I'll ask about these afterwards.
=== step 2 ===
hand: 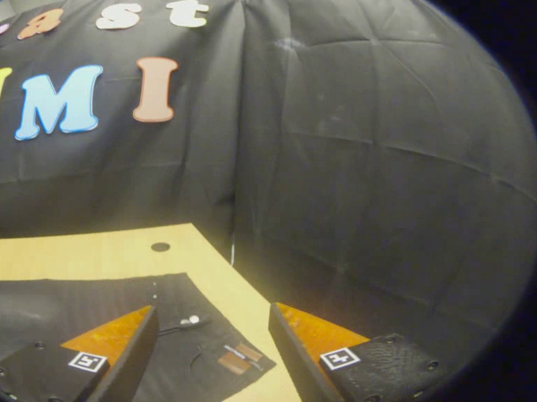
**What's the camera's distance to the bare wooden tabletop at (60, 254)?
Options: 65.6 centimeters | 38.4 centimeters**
38.4 centimeters

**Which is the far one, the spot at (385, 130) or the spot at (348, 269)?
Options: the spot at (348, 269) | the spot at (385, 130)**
the spot at (348, 269)

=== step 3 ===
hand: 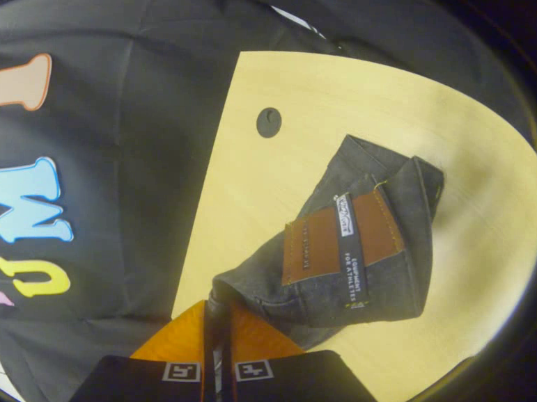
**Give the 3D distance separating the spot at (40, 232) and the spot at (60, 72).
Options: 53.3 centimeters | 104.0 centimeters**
53.3 centimeters

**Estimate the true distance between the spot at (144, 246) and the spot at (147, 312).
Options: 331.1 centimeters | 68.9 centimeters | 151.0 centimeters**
68.9 centimeters

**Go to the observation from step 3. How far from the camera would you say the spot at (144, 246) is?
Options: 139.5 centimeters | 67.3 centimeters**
67.3 centimeters

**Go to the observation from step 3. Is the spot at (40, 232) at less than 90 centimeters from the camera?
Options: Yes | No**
Yes

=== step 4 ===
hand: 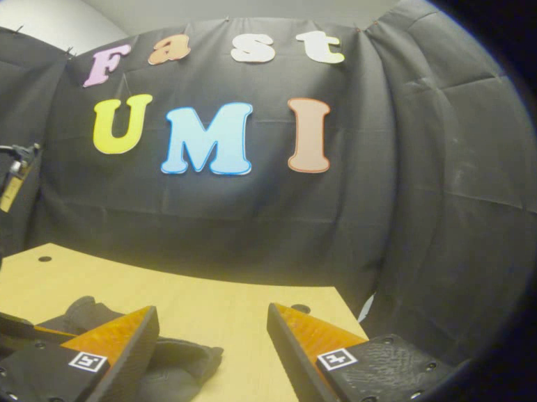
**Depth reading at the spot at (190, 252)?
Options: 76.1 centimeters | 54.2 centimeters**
76.1 centimeters

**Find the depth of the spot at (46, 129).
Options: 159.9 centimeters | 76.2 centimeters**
76.2 centimeters

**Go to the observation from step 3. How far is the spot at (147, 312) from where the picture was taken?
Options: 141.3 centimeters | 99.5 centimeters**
99.5 centimeters

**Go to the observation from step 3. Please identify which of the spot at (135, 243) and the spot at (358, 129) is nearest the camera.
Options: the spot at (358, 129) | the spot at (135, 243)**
the spot at (358, 129)

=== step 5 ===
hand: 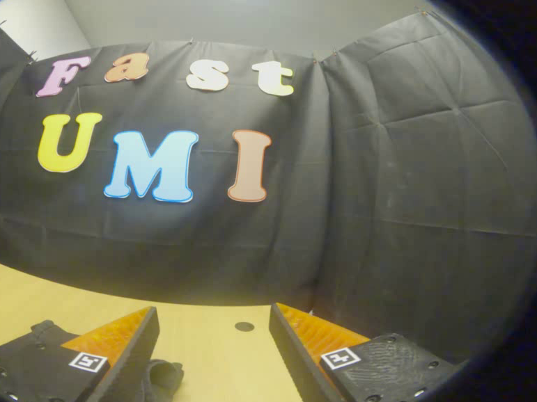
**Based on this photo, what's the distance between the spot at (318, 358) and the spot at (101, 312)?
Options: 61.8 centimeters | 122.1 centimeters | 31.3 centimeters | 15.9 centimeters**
61.8 centimeters

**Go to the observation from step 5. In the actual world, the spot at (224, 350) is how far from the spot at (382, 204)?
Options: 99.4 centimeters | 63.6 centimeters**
63.6 centimeters

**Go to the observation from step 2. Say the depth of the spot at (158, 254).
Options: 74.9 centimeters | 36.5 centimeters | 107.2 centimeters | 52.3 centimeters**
52.3 centimeters

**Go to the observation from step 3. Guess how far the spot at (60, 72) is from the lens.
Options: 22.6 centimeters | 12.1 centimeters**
22.6 centimeters

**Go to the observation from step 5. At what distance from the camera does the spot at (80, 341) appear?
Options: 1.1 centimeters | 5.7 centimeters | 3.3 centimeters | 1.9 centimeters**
5.7 centimeters

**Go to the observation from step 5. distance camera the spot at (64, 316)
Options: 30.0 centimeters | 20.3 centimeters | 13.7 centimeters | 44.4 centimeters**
30.0 centimeters

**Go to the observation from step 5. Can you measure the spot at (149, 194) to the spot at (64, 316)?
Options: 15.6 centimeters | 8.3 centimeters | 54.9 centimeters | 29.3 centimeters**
54.9 centimeters

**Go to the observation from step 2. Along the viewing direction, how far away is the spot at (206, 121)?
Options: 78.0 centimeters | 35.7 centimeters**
78.0 centimeters

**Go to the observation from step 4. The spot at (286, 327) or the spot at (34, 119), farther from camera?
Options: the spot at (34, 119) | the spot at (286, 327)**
the spot at (34, 119)

